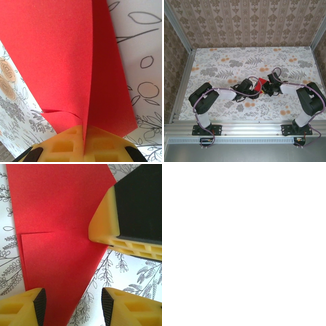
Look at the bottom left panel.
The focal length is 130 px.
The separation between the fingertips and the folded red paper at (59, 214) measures 6.5 cm.
